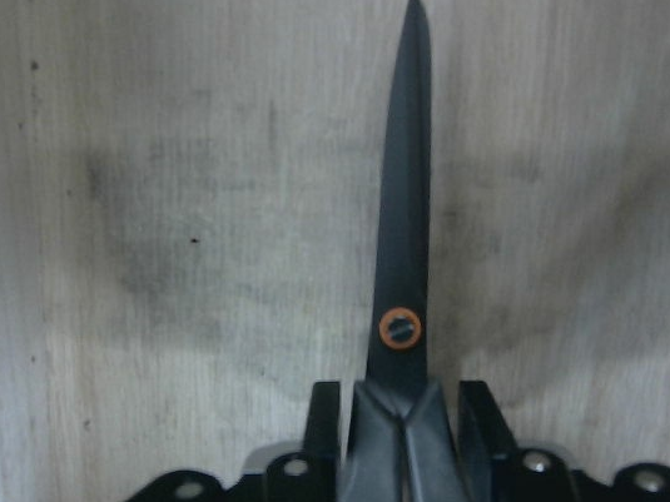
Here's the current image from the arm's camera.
Query: How far is pixel (x=605, y=139) from where the picture was taken, in m? Digits only.
Result: 0.146
Query: Report the depth value at pixel (x=514, y=348). Report lengths in m. Digits only.
Result: 0.158
Query: Find the depth of pixel (x=370, y=13). Report lengths in m. Digits only.
Result: 0.145
Query: How far is pixel (x=282, y=239) located from pixel (x=514, y=348), in m? Digits only.
Result: 0.070
Query: What distance separates pixel (x=537, y=344) from the camera, in m? Digits only.
Result: 0.158
